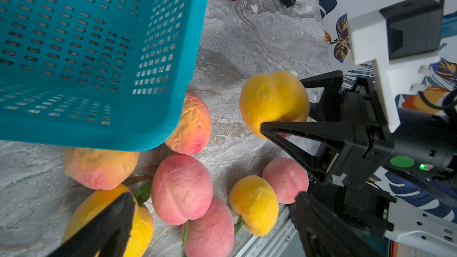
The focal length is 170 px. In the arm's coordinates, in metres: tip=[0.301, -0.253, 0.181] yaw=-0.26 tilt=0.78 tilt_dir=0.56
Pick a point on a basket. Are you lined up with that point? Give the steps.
Basket: pixel (190, 66)
Spot straight below the gripper: (146, 152)
Error right in the image ≈ 0.014 m
Error up in the image ≈ 0.088 m
Image right, in the arm's axes = (cos(yaw), sin(yaw)) = (cos(-0.26), sin(-0.26)) = (0.966, -0.257)
Image up, in the arm's axes = (-sin(yaw), cos(yaw)) = (0.257, 0.966)
Move = error right × image right + error up × image up = 0.014 × (0.966, -0.257) + 0.088 × (0.257, 0.966) = (0.036, 0.081) m
Goal = tip + move = (0.301, -0.253) + (0.036, 0.081) = (0.337, -0.172) m
Distance to move = √(0.036² + 0.081²) = 0.089 m
Lined up (within 0.02 m)? 0.089 ≥ 0.02, so no
